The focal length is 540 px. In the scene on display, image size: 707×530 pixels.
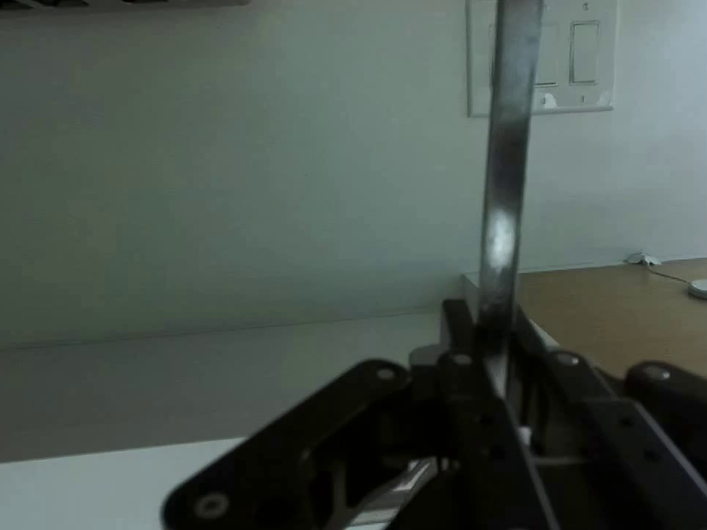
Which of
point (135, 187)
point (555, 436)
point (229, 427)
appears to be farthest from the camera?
point (135, 187)

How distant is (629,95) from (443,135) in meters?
0.218

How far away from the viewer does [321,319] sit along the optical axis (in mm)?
638

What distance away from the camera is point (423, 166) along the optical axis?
60.8cm

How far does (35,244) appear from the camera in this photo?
600 millimetres

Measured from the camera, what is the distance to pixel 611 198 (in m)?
0.628

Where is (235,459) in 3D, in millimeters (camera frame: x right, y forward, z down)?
(-20, 93, 33)

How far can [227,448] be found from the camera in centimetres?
31.7

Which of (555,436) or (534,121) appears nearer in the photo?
(555,436)

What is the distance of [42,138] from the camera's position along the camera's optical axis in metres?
0.576

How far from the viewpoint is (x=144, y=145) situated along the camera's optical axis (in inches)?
22.99

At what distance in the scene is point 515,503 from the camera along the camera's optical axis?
2.88 inches

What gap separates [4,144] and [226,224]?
0.235m

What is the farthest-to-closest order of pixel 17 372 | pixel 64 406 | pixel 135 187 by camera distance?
pixel 135 187 → pixel 17 372 → pixel 64 406

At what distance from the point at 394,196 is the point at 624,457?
0.540 metres

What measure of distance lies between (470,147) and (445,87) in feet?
0.234

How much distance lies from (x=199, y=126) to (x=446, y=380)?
53.1 cm

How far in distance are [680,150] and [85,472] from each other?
0.668 metres

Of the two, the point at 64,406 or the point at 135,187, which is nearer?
the point at 64,406

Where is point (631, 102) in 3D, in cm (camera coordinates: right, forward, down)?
(31.7, 60.3, -18.5)

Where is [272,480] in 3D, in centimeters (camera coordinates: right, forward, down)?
(-1.3, 8.9, 3.5)

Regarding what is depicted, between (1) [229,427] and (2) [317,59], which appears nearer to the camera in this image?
(1) [229,427]

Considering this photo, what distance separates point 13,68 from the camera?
0.559 meters
